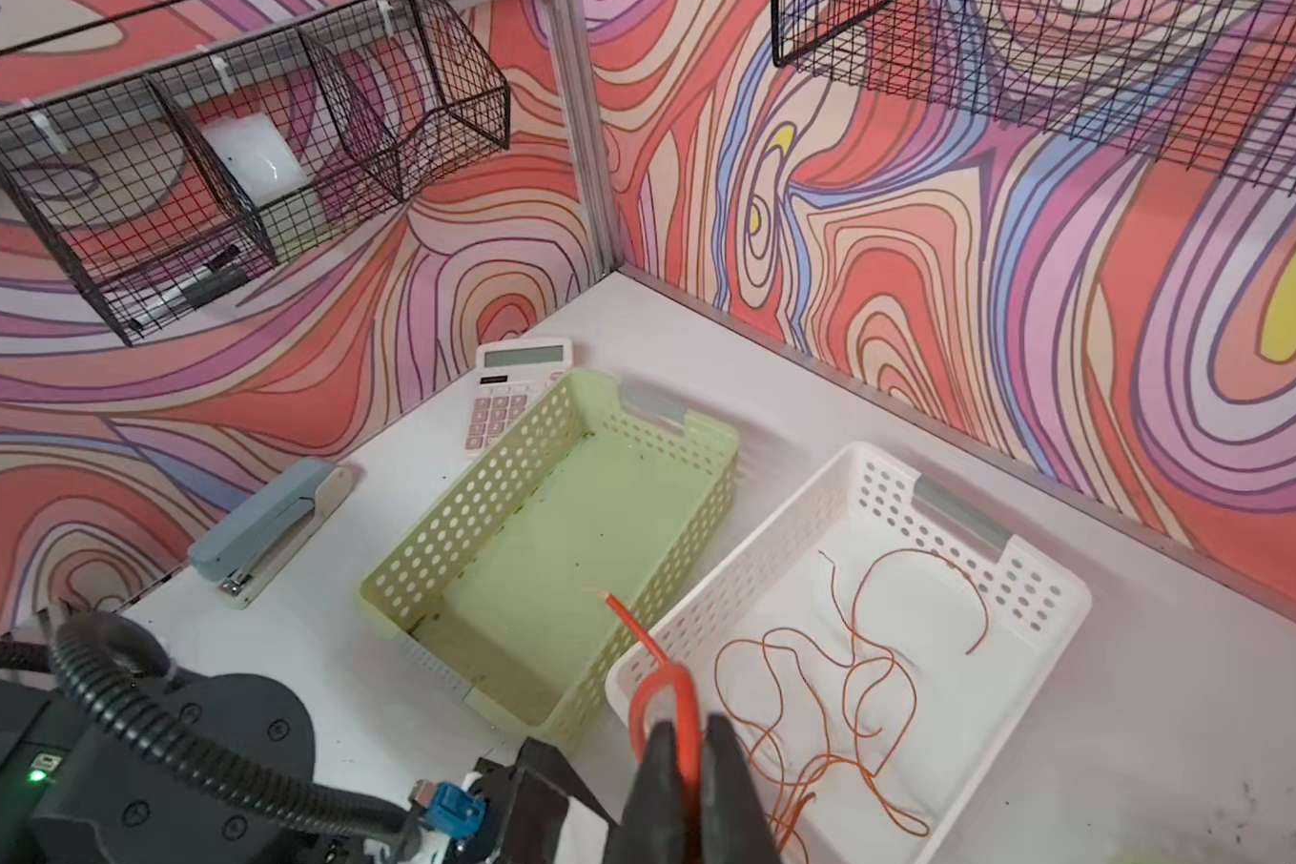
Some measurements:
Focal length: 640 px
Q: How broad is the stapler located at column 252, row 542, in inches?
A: 2.6 in
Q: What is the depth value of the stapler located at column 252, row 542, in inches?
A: 23.8 in
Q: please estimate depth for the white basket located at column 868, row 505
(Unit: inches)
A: 23.2 in
